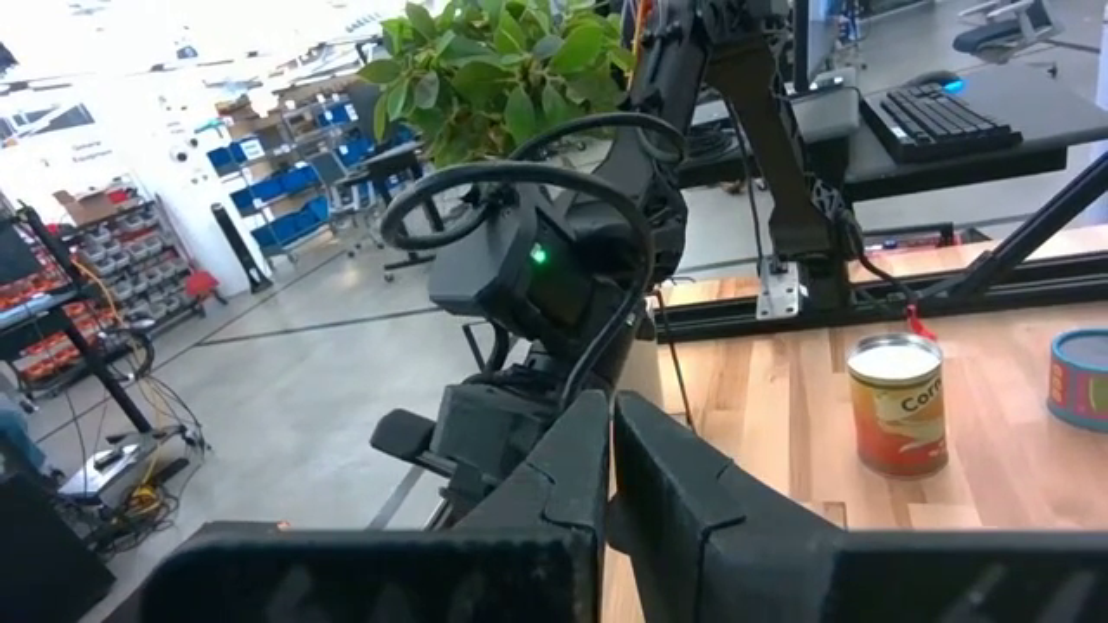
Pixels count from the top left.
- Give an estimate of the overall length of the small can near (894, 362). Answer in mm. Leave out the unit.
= 118
